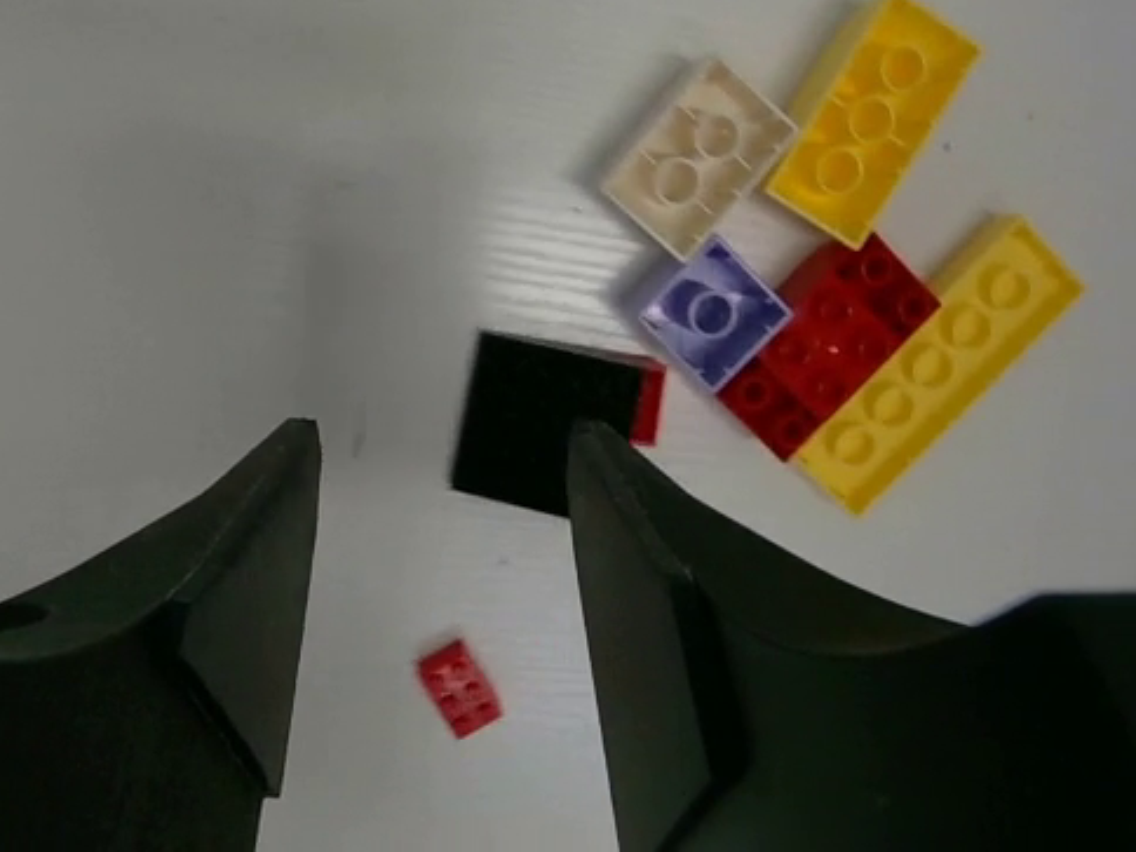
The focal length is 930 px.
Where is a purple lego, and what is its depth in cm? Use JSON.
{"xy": [705, 310], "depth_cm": 26.0}
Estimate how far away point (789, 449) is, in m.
0.262
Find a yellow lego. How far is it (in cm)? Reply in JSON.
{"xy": [1008, 287], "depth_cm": 27.4}
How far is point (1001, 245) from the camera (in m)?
0.268
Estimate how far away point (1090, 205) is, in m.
0.279
